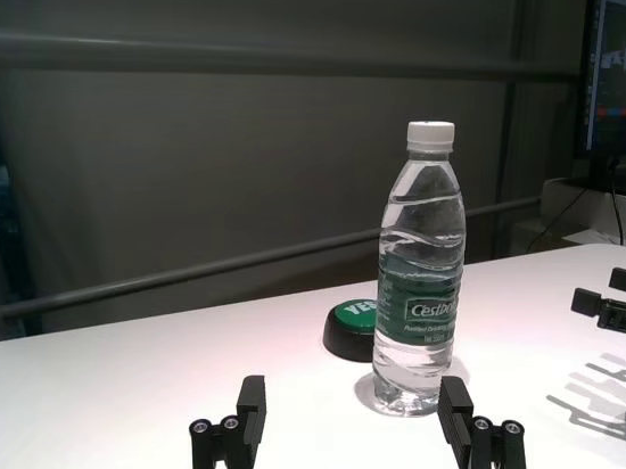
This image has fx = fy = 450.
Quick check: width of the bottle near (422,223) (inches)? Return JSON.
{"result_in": 2.5}

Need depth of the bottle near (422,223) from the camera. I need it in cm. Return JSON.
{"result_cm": 33.0}

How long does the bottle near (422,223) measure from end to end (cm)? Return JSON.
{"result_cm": 24.0}

